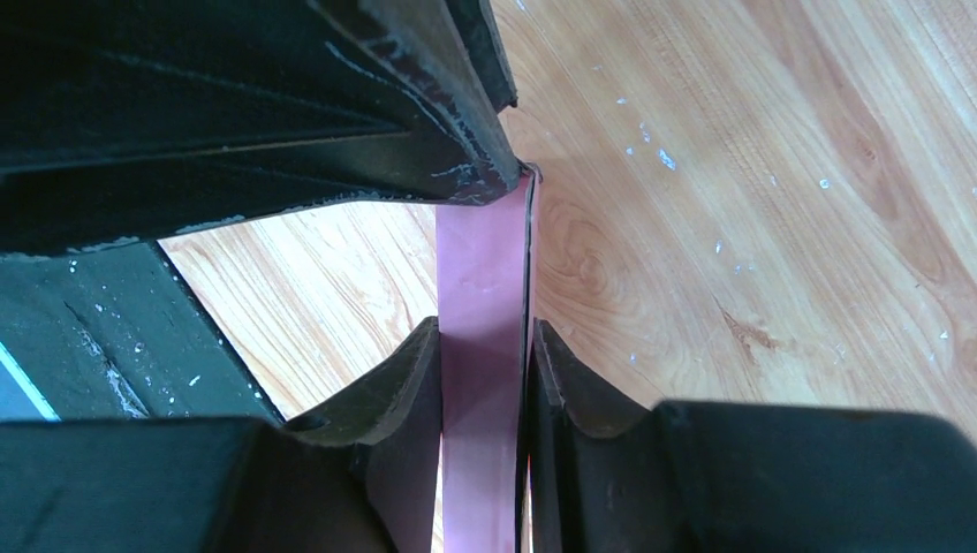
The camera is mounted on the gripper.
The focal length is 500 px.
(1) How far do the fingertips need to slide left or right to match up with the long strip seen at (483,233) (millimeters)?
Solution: Right: 6 millimeters
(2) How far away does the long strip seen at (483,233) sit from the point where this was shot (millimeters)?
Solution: 117 millimeters
